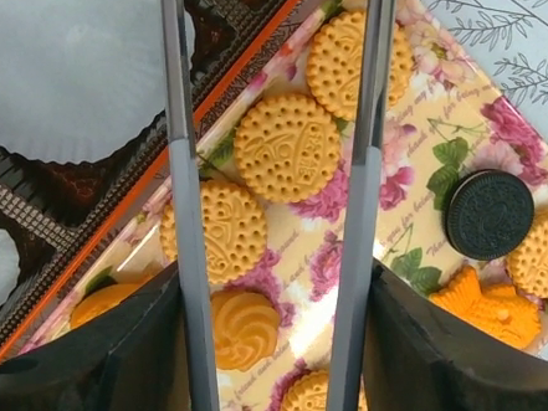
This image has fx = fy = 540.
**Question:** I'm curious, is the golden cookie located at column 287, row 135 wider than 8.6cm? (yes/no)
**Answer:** No

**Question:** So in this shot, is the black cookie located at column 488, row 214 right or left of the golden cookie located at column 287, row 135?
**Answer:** Right

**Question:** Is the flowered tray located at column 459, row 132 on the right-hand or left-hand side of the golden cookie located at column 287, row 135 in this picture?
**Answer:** Right

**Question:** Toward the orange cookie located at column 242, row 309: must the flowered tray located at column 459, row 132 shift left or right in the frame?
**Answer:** Left

